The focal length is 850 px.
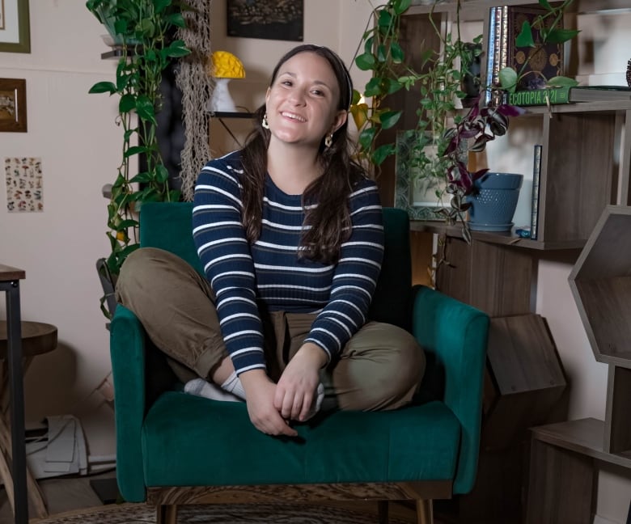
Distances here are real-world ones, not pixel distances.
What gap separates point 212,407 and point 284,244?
411 millimetres

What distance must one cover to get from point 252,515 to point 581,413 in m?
0.97

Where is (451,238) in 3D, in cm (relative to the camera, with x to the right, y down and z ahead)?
(38, -7, 238)

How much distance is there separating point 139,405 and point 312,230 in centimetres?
53

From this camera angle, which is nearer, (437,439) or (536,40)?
(437,439)

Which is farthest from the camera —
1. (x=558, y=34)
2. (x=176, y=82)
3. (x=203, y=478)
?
(x=176, y=82)

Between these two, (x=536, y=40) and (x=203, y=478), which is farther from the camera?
(x=536, y=40)

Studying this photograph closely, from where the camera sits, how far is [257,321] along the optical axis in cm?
173

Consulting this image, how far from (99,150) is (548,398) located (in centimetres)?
160

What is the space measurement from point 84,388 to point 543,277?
154 centimetres

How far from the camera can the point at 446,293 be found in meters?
2.42

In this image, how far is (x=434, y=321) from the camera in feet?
6.24

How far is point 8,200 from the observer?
8.80 feet

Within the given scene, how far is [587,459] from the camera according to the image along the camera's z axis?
2.25 meters

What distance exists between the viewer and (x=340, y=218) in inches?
74.4

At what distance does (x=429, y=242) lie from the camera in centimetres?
273

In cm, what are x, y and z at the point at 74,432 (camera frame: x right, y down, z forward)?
(-79, 56, 277)

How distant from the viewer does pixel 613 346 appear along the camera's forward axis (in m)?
1.97

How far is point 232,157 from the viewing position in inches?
76.6

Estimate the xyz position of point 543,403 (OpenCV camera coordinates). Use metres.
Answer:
(0.63, 0.39, 2.34)

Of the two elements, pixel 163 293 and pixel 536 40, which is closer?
pixel 163 293

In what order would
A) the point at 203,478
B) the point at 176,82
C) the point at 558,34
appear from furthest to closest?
the point at 176,82, the point at 558,34, the point at 203,478

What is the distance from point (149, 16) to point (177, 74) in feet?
0.66
